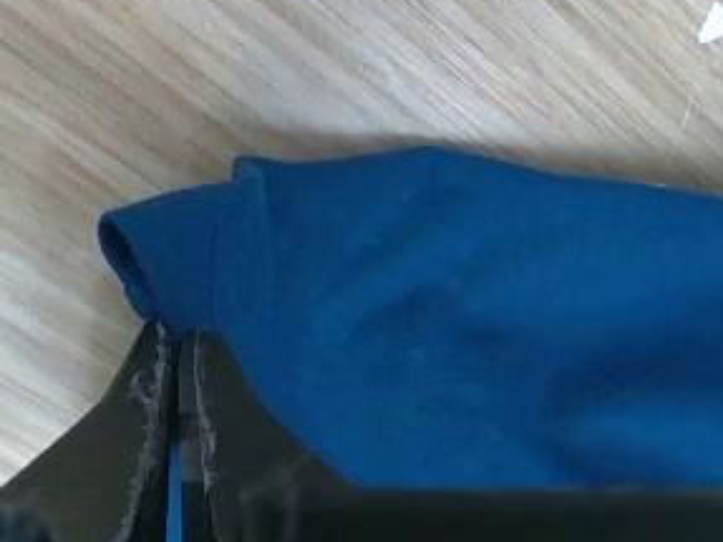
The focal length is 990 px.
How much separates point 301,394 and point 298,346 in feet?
0.039

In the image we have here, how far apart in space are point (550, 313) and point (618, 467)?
0.042m

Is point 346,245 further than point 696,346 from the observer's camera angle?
No

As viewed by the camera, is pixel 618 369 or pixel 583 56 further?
pixel 618 369

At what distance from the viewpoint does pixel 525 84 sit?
202 millimetres

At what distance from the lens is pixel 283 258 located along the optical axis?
0.196 m

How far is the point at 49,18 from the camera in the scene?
169 millimetres

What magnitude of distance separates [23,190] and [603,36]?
0.385ft

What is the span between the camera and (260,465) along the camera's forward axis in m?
0.093

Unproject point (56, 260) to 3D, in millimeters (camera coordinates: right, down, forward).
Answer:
(-60, -2, 188)

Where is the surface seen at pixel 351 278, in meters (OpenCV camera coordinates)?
(-0.003, 0.001, 0.202)

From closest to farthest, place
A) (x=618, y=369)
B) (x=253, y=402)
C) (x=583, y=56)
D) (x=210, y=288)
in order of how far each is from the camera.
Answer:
(x=253, y=402)
(x=210, y=288)
(x=583, y=56)
(x=618, y=369)

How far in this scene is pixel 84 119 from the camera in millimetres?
179

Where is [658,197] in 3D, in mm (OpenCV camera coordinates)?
(60, -15, 214)

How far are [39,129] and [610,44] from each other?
113 mm

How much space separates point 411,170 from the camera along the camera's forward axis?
0.199 meters

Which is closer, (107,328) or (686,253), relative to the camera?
(107,328)

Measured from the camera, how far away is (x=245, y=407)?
0.110 metres

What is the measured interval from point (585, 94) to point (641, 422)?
0.239 feet

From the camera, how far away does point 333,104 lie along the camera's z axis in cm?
19.2

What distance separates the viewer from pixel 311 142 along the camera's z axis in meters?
0.193

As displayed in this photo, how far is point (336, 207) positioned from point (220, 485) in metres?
0.114

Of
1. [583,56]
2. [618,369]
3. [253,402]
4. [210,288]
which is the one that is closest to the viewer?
[253,402]
